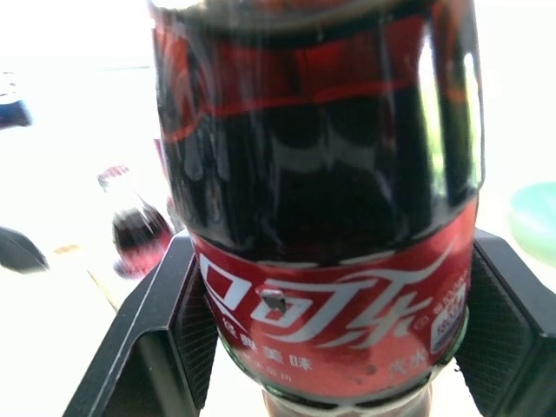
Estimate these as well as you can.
Query: So how far away from us is point column 475, row 315 in this picture in inches? Use a full sentence.
Result: From the lens, point column 475, row 315 is about 2.6 inches away.
Query: How far away from the viewer does point column 425, row 354 sit in inches? Use a full sentence.
Result: The range from the camera to point column 425, row 354 is 2.2 inches.
Query: Using depth, how far is point column 315, row 404 from point column 202, row 400 in inches? Use a full sentence.
Result: Going straight from point column 315, row 404 to point column 202, row 400 covers 0.9 inches.
Query: Depth reading at point column 253, row 317 in inches? Use a full sentence.
Result: The z-distance from the camera to point column 253, row 317 is 2.2 inches.
Query: Say the depth of point column 202, row 400. In inches, please. Use a full sentence.
Result: By my estimate, point column 202, row 400 is 2.7 inches from the camera.
Query: From where this photo was taken, how far away is point column 361, row 393 in inches? Use a full sentence.
Result: From the viewpoint of this photo, point column 361, row 393 is 2.3 inches away.
Query: Give me the depth of point column 315, row 404. In inches, please. Use a full sentence.
Result: Measured from the camera, point column 315, row 404 is 2.4 inches away.
